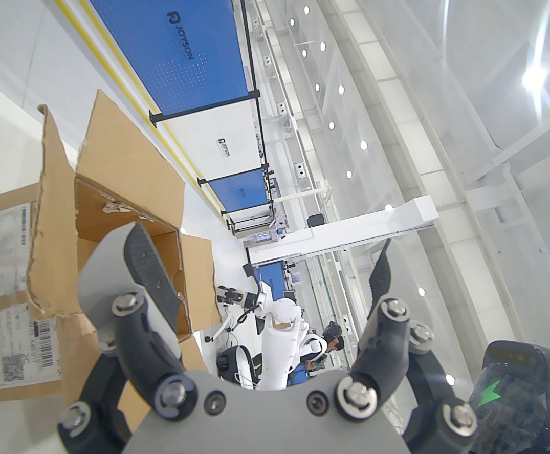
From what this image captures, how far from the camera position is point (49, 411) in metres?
0.295

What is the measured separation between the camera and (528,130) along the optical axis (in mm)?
3481

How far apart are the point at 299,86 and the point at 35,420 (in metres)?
8.603

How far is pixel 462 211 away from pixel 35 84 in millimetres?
5935

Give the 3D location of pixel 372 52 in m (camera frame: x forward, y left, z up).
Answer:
(5.453, -2.196, 3.941)

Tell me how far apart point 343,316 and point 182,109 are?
644.7 cm

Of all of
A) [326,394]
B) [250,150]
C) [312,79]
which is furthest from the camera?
[312,79]

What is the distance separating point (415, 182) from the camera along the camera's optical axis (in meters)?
5.202

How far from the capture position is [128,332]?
73mm

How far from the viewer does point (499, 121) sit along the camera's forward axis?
382.0cm

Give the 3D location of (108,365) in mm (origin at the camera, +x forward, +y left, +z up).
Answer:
(80, 58, -48)

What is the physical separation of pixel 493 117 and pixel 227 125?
14.144ft

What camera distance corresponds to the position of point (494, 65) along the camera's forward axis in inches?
142.03

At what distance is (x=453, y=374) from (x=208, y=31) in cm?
680.8

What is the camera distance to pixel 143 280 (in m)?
0.086

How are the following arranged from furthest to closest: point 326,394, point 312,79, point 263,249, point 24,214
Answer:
point 312,79 → point 263,249 → point 24,214 → point 326,394

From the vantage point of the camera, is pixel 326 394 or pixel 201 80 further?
pixel 201 80

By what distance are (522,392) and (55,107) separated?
6.570 ft

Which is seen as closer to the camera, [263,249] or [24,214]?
[24,214]

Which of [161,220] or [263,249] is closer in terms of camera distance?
[161,220]

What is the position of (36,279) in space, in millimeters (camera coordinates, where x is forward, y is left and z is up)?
(147, 155, -34)

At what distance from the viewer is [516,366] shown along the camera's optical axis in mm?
397

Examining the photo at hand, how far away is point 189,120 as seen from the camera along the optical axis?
2626mm
